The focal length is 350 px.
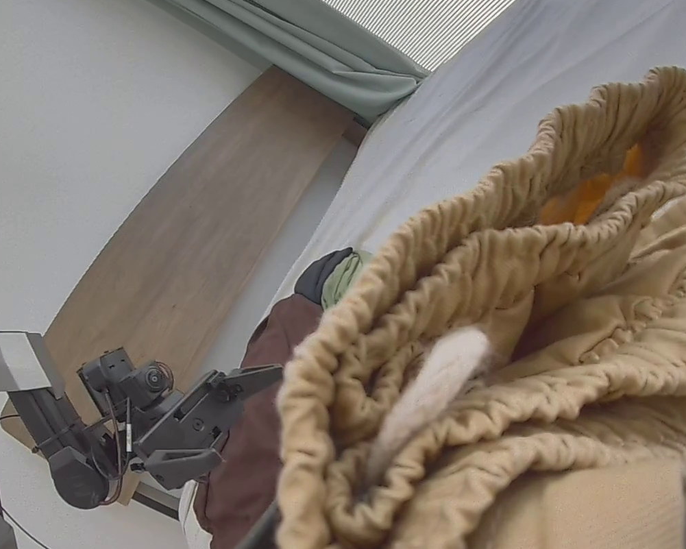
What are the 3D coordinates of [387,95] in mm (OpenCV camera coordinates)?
(151, -625, 1154)

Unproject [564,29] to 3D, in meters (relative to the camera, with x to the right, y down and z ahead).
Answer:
(0.329, -0.370, 0.407)

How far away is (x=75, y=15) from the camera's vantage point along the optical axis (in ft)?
3.25

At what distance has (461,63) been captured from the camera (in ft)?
2.68

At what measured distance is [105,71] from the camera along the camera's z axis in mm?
1013

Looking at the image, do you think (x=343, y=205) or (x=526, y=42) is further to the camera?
(x=343, y=205)

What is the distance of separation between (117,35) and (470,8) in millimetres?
1272

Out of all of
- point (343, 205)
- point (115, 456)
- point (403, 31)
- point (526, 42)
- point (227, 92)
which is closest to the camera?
point (115, 456)

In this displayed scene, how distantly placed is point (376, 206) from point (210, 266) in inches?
21.58

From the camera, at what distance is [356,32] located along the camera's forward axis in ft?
3.47

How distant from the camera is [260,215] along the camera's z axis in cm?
108.7

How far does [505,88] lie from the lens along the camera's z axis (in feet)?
1.56

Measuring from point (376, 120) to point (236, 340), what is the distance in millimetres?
933

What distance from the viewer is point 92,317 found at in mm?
808

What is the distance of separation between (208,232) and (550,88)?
91.6 centimetres

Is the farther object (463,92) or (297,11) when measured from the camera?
(297,11)

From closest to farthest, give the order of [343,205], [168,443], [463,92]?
[168,443] → [463,92] → [343,205]

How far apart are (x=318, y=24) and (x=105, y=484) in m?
1.32

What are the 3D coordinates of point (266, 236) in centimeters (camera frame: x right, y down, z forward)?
(-23.6, -11.5, 107.5)

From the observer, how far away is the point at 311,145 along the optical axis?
1.24 meters

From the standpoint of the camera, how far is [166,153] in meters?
1.05

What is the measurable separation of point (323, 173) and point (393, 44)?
0.53 meters

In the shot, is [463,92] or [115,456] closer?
[115,456]
